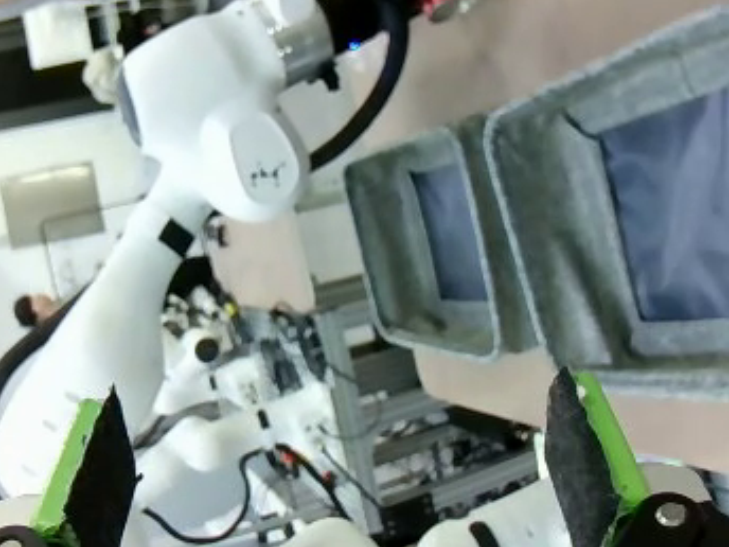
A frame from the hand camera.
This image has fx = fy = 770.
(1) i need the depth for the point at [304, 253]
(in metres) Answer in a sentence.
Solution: The distance from the camera to the point at [304, 253] is 1.92 meters.
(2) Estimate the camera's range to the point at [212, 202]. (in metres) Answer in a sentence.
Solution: From where the picture was taken, the point at [212, 202] is about 0.63 meters away.
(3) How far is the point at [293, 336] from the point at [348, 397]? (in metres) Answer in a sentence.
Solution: The distance from the point at [293, 336] to the point at [348, 397] is 0.27 meters.
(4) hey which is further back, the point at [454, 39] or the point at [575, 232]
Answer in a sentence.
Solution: Comparing how far the point at [454, 39] and the point at [575, 232] are from the camera, the farther is the point at [454, 39].
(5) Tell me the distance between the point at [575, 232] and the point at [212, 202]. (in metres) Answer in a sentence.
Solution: Measured in 3D, the distance from the point at [575, 232] to the point at [212, 202] is 0.30 meters.
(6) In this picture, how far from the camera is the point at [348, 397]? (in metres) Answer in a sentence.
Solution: From where the picture was taken, the point at [348, 397] is about 1.92 meters away.
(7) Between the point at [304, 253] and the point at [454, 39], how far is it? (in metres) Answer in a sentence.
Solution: In the real scene, the point at [454, 39] and the point at [304, 253] are separated by 1.19 meters, point to point.
